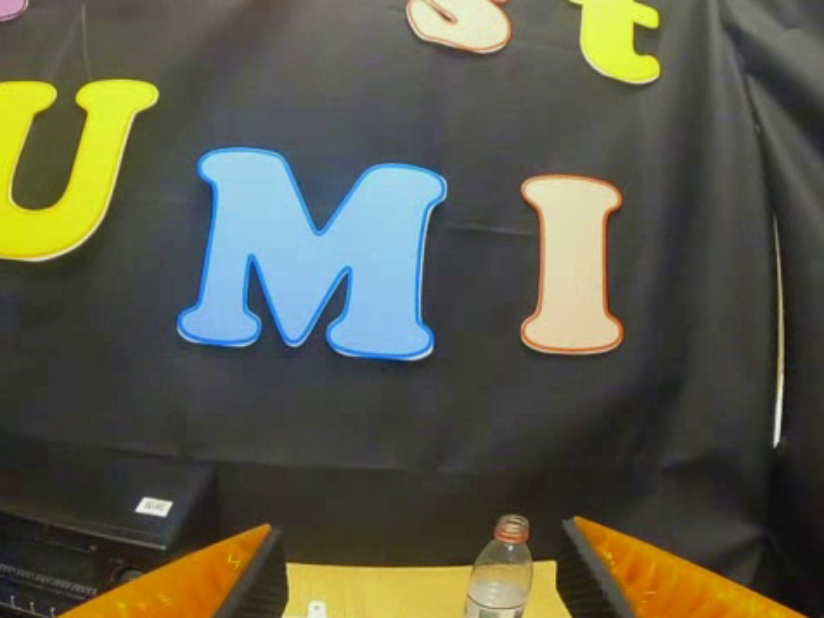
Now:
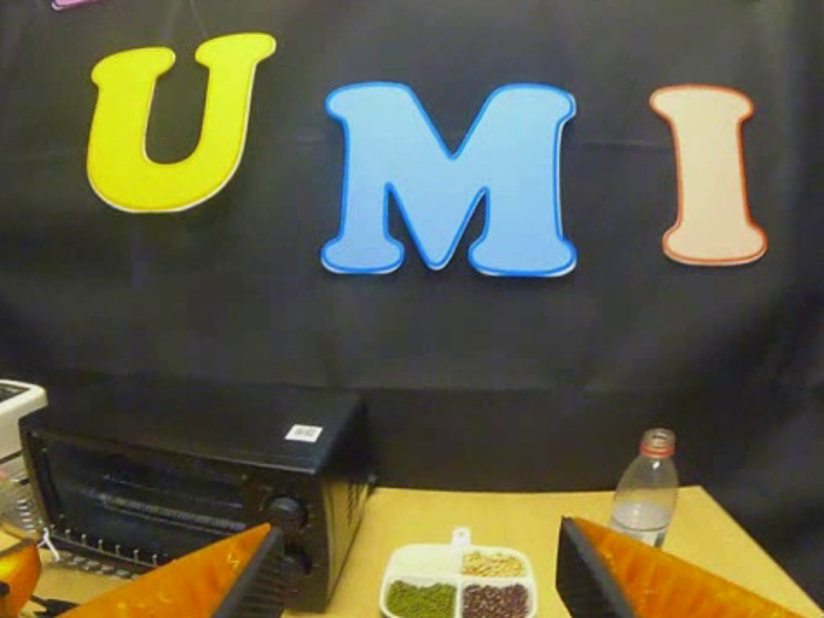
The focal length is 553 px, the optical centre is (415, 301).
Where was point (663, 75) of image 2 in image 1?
[538, 162]
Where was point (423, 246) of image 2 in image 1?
[281, 322]
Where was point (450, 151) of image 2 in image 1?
[317, 227]
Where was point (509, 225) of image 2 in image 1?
[369, 307]
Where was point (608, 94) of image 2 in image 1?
[481, 178]
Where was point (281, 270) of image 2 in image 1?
[135, 333]
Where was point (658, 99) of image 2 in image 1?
[529, 187]
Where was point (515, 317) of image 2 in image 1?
[368, 398]
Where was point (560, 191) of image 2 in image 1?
[422, 275]
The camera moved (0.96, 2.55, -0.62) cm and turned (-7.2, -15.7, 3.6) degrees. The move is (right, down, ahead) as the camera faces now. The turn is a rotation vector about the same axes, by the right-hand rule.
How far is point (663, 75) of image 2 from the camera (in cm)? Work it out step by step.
In image 1: (538, 162)
Lens distortion: too large to triangulate
Estimated depth: about 70.4 cm
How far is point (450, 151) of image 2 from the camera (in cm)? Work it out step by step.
In image 1: (317, 227)
Lens distortion: too large to triangulate
Estimated depth: about 72.5 cm
